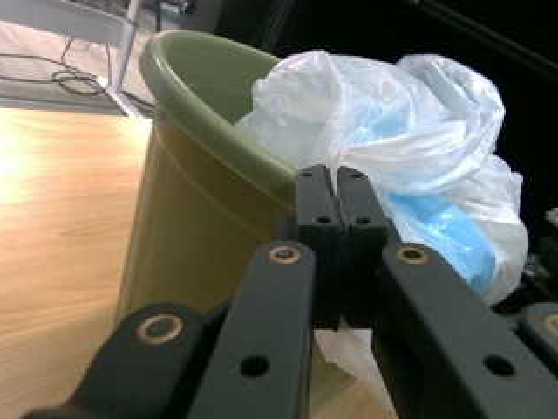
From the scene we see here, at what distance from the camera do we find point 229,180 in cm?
13.4

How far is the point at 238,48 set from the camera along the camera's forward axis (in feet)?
0.83

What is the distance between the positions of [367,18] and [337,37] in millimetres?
148

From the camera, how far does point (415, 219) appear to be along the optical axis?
0.450 ft

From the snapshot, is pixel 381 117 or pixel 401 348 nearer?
pixel 401 348

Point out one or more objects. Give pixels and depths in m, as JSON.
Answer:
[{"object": "olive-green bin", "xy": [197, 201], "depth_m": 0.153}]

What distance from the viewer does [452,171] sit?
0.15 metres

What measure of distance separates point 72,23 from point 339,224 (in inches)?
79.85

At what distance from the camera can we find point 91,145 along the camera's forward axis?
1.484 ft

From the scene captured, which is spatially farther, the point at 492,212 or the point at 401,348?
the point at 492,212

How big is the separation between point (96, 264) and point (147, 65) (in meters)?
0.21

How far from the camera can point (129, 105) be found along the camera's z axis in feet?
6.50

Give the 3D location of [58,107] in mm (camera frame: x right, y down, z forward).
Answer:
(-959, -446, 1712)

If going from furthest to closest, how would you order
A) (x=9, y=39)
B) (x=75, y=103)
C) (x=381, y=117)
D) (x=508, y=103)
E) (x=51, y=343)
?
(x=9, y=39), (x=75, y=103), (x=508, y=103), (x=51, y=343), (x=381, y=117)

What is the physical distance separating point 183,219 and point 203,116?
51 mm

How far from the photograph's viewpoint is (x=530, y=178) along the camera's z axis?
1099 millimetres

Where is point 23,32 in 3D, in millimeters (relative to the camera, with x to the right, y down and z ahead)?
(-1395, -971, 2161)

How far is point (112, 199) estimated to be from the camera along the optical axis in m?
0.39
